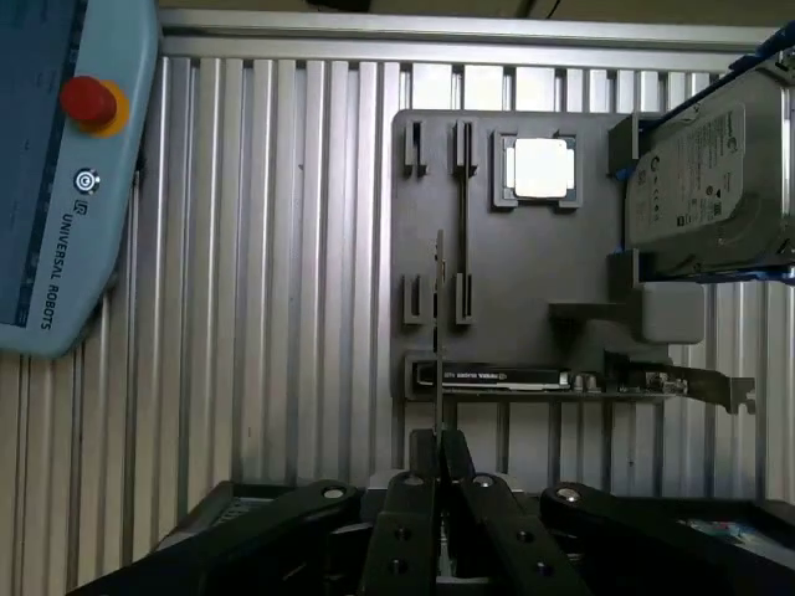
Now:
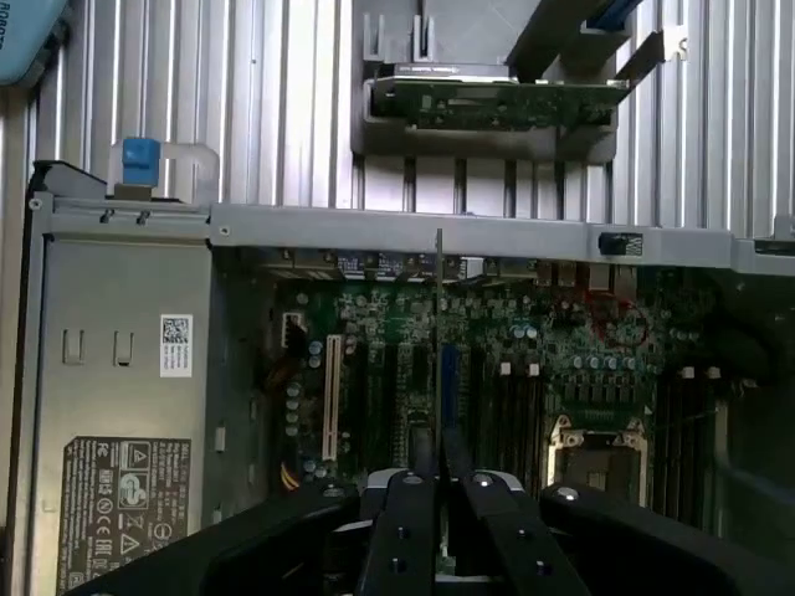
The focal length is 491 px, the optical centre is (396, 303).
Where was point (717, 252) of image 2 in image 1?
out of view
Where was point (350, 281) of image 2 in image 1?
hidden
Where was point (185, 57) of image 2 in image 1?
[224, 305]
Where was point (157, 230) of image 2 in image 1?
out of view
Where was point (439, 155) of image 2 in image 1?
[481, 401]
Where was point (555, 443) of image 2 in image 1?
out of view
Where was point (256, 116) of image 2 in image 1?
[295, 363]
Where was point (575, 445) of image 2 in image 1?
out of view
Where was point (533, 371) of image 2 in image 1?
out of view
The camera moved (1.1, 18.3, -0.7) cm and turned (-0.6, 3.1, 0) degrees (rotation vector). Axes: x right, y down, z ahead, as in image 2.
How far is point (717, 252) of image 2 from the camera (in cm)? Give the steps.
In image 1: out of view, so can't triangulate
Depth by eye ~ 21.2 cm
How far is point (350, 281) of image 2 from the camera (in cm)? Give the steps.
In image 1: hidden, so can't triangulate
Depth by eye ~ 35.2 cm
